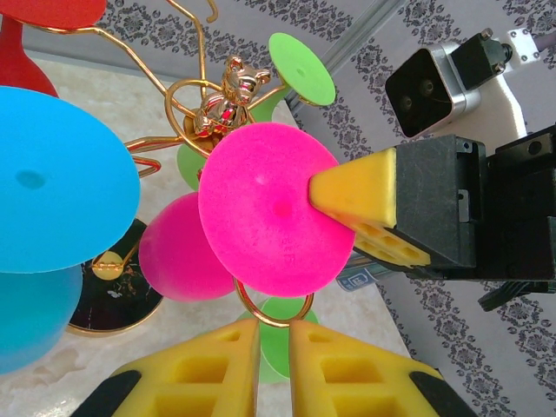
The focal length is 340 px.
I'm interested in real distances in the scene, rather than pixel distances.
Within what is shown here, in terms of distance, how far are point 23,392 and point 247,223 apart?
335 millimetres

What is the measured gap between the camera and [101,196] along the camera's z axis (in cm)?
13.0

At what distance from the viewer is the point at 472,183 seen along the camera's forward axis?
0.16m

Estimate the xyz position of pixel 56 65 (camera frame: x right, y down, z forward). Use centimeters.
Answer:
(-32.5, -21.9, 50.8)

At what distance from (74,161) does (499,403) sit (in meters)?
0.82

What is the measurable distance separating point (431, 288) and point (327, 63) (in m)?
0.57

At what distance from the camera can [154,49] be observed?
0.61 meters

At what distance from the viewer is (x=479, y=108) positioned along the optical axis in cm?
18.3

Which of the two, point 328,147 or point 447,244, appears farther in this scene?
point 328,147

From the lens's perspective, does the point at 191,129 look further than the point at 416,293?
No

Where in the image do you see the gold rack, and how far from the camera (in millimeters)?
[221,104], 198 millimeters

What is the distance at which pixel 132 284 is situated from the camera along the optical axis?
0.41 m

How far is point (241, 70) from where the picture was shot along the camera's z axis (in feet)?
0.62

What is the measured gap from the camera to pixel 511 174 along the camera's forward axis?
0.513ft

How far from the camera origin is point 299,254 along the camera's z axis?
0.14 meters

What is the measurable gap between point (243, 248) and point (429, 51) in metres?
0.15

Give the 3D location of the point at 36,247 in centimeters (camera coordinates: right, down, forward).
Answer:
(-7.6, 1.2, 10.9)

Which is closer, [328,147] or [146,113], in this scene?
[146,113]
